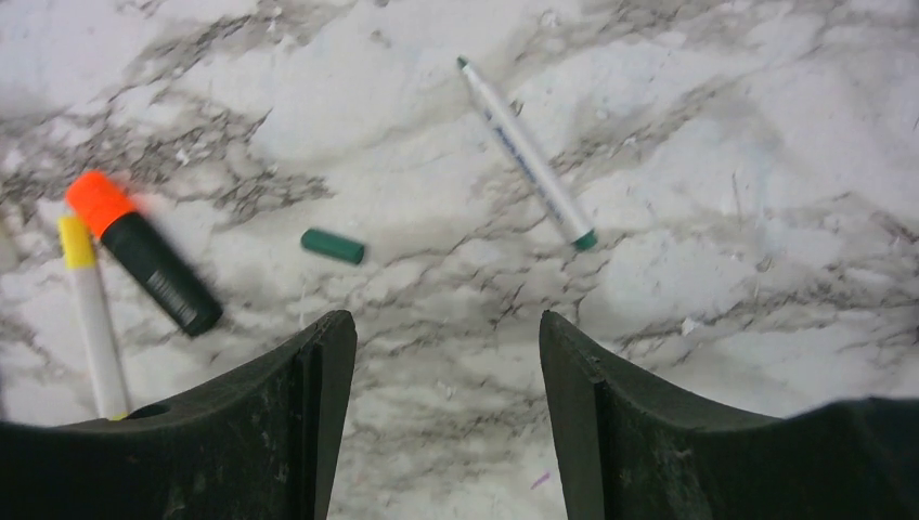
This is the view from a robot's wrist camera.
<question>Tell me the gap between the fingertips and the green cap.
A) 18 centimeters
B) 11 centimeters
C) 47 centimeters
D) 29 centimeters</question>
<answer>B) 11 centimeters</answer>
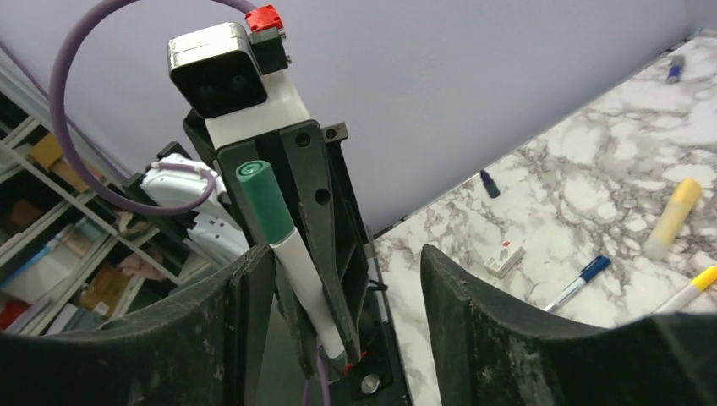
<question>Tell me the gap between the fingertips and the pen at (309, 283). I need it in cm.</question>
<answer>2 centimeters.</answer>
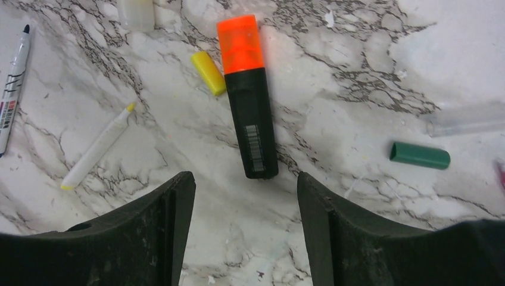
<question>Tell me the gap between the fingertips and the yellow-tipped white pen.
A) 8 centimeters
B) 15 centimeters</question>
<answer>B) 15 centimeters</answer>
